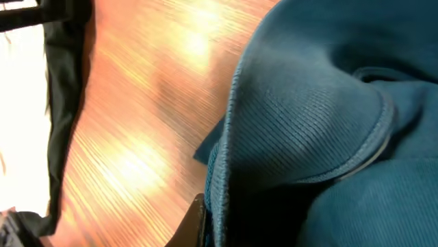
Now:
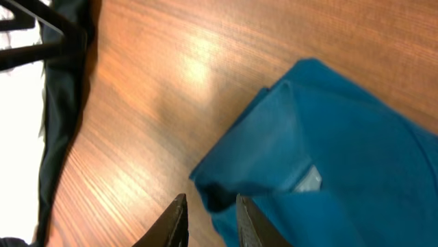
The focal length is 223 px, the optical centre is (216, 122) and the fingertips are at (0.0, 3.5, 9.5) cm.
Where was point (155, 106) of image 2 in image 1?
[155, 81]
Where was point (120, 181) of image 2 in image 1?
[123, 157]
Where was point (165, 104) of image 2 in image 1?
[165, 78]
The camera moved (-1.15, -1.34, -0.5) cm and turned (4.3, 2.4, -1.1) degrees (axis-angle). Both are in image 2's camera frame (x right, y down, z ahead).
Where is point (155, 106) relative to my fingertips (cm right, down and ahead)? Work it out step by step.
In image 1: (155, 81)
Lens distortion: small
Corrected for the turn = (155, 81) rotated by (-4.3, -2.4, 1.1) degrees = (146, 96)
Disparity in y = 96 - 106 = -10 px
Pixels from centre = 96 - 122 = -26 px
Depth = (focal length · move down - pixels from centre · move ahead) / disparity = (223 · (-1.34) - (-26) · (-0.5)) / (-10) = (-298.82 - 13) / (-10) = -311.82 / (-10) = 31.2 cm
Right of the camera = (x - centre x) · depth / focal length = (155 - 216) · 31.2 / 223 = -8.5 cm
Down from the camera = (y - centre y) · depth / focal length = (106 - 122) · 31.2 / 223 = -2.2 cm
Offset = (right, down, depth) - fingertips = (-8.5, -2.2, 31.2) - (0.0, 3.5, 9.5) = (-8.5, -5.7, 21.7) cm
Is that point where the fingertips would close? no
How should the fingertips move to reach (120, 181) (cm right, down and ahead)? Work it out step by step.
In image 1: (123, 157)
Lens distortion: small
Corrected for the turn = (123, 157) rotated by (-4.3, -2.4, 1.1) degrees = (110, 173)
Disparity in x = 110 - 120 = -10 px
Pixels from centre = 110 - 216 = -106 px
Depth = (focal length · move right - pixels from centre · move ahead) / disparity = (223 · (-1.15) - (-106) · (-0.5)) / (-10) = (-256.45 - 53) / (-10) = -309.45 / (-10) = 30.9 cm
Right of the camera = (x - centre x) · depth / focal length = (120 - 216) · 30.9 / 223 = -13.3 cm
Down from the camera = (y - centre y) · depth / focal length = (181 - 122) · 30.9 / 223 = 8.2 cm
Offset = (right, down, depth) - fingertips = (-13.3, 8.2, 30.9) - (0.0, 3.5, 9.5) = (-13.3, 4.7, 21.4) cm
Is that point where the fingertips would close? no
